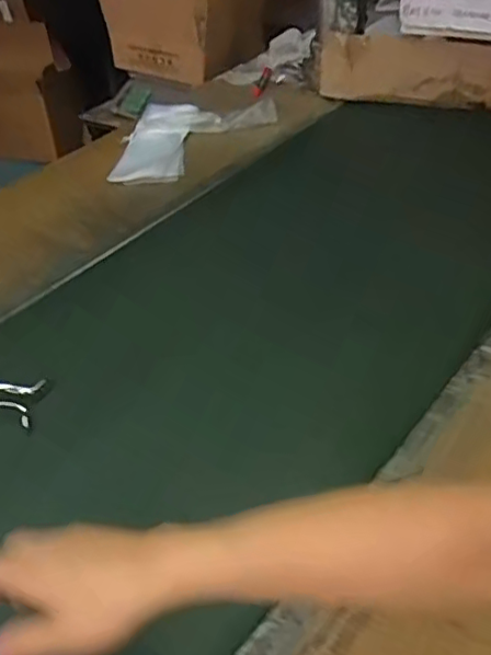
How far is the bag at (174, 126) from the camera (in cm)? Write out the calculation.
Opposite edges: (107, 181), (274, 103)
Physical span ≈ 34.4 cm
Apparent span = √((274 - 107)² + (181 - 103)²) = 184 px
Focal length ≈ 650 px
Distance = focal length × physical span / apparent span = 650 × 34.4 / 184 = 121.5 cm
